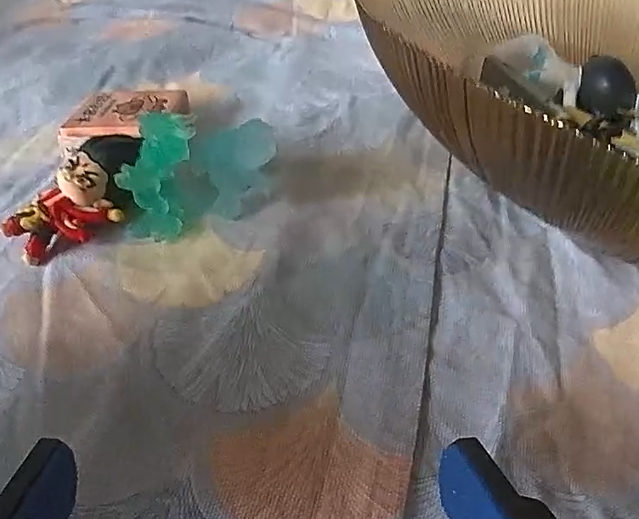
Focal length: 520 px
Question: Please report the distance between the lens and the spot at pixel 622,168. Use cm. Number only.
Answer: 11.6

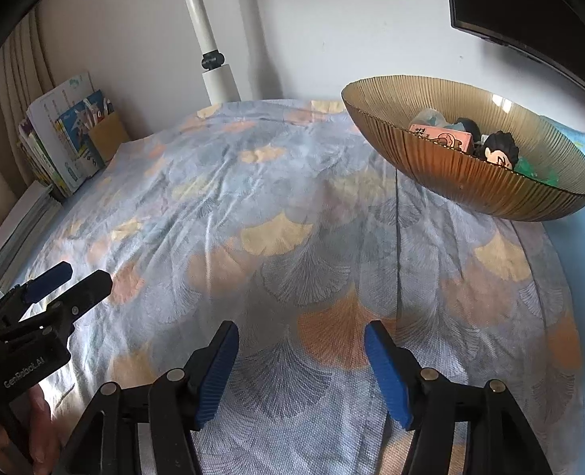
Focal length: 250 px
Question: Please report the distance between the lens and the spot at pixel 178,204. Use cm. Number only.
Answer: 24.2

